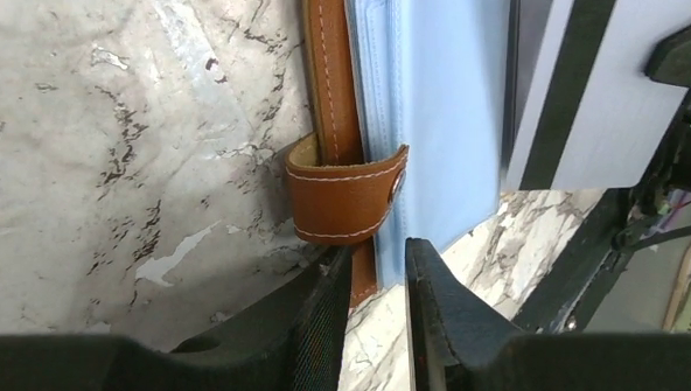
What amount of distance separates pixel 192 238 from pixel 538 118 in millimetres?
112

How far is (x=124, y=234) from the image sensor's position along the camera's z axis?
0.109m

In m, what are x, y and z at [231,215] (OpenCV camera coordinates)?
(-0.027, 0.005, 0.125)

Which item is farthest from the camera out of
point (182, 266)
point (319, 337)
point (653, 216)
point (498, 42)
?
point (653, 216)

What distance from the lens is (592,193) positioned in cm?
30.4

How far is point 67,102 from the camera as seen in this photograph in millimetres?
93

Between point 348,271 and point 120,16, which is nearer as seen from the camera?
point 120,16

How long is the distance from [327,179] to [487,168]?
8.1 cm

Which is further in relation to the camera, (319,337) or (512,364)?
(319,337)

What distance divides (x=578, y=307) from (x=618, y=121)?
0.238 metres

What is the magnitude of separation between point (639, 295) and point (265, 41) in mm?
538

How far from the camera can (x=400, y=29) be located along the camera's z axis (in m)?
0.124

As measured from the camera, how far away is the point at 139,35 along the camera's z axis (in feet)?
0.320

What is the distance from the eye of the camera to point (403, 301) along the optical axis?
0.624ft

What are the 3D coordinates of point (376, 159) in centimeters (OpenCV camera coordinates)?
(0.9, -1.0, 13.6)

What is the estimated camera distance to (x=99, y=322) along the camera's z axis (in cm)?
11.2

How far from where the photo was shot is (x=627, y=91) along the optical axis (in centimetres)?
15.3

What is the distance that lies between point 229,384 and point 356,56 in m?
0.092

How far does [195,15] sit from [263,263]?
0.064 m

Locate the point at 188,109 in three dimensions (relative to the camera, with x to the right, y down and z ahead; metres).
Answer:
(-0.032, -0.018, 0.109)

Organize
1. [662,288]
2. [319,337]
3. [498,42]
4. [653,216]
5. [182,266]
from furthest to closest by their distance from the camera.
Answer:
[662,288], [653,216], [498,42], [182,266], [319,337]

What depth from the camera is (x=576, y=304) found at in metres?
0.350

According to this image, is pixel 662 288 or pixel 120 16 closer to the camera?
pixel 120 16
